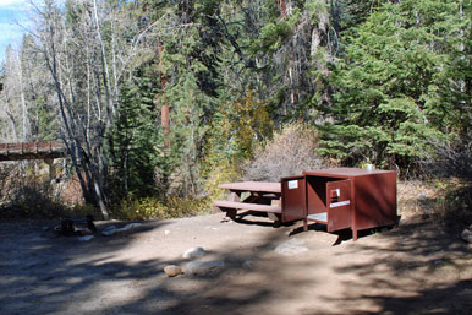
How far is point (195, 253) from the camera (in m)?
6.49
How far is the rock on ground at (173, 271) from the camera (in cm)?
572.9
